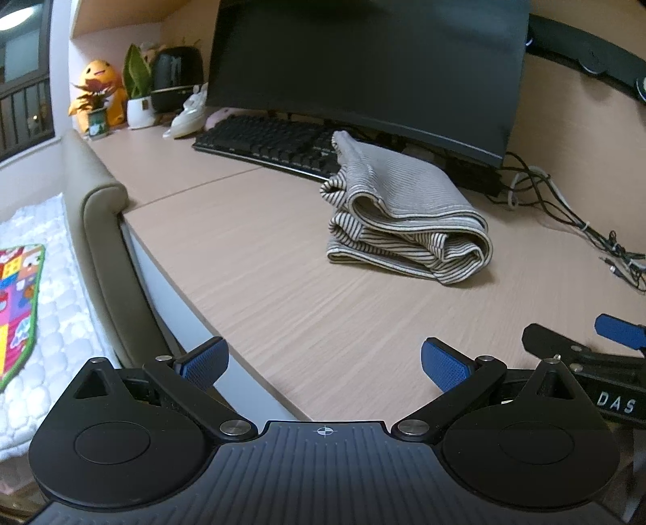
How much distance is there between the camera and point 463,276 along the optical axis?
0.253m

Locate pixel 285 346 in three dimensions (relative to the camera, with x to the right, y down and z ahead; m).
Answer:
(-0.027, 0.059, 0.201)

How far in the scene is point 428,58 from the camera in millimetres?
325

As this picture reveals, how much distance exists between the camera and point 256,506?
37 mm

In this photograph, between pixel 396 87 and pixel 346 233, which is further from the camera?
pixel 396 87

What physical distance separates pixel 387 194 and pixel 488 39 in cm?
26.8

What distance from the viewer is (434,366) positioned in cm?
12.3

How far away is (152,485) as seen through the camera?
3.6 cm

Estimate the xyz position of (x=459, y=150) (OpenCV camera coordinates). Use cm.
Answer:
(17.5, -14.4, 34.7)

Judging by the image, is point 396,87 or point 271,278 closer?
point 271,278

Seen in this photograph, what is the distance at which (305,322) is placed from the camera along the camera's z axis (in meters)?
0.220

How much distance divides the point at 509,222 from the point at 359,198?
0.974 ft

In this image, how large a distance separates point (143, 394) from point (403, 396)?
0.150 m

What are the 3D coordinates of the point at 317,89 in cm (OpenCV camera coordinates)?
(-1.3, -29.1, 45.5)

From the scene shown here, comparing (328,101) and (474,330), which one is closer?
(474,330)

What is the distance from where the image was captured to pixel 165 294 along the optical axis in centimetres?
28.6

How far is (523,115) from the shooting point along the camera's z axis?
18.40 inches

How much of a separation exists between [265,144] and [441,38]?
336 mm

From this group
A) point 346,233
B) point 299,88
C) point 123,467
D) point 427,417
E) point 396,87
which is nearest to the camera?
point 123,467

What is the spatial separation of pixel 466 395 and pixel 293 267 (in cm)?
21.6

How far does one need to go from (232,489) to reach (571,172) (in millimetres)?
678

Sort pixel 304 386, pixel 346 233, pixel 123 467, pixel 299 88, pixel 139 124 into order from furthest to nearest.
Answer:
pixel 139 124 > pixel 299 88 > pixel 346 233 > pixel 304 386 > pixel 123 467

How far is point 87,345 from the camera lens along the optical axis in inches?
18.66
